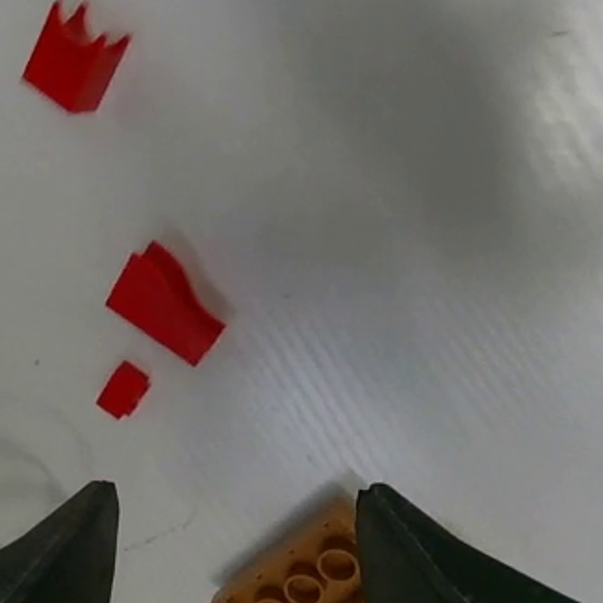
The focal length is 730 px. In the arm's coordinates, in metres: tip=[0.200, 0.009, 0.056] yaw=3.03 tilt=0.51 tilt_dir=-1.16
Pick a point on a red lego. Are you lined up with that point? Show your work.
Red lego: at (71, 67)
Spot straight below the gripper: (304, 368)
Gap right in the picture ~ -0.059 m
Gap up in the picture ~ 0.082 m
Picture right, in the arm's axes = (cos(yaw), sin(yaw)) = (cos(3.03), sin(3.03)) = (-0.994, 0.111)
Picture up, in the arm's axes = (-sin(yaw), cos(yaw)) = (-0.111, -0.994)
Move = gap right * picture right + gap up * picture up = -0.059 * (-0.994, 0.111) + 0.082 * (-0.111, -0.994) = (0.050, -0.088) m
New position = tip + move = (0.200, 0.009) + (0.050, -0.088) = (0.250, -0.079) m
Length of the move = sqrt(0.050**2 + (-0.088)**2) = 0.101 m
Lined up (within 0.02 m)? 0.101 >= 0.02, so no
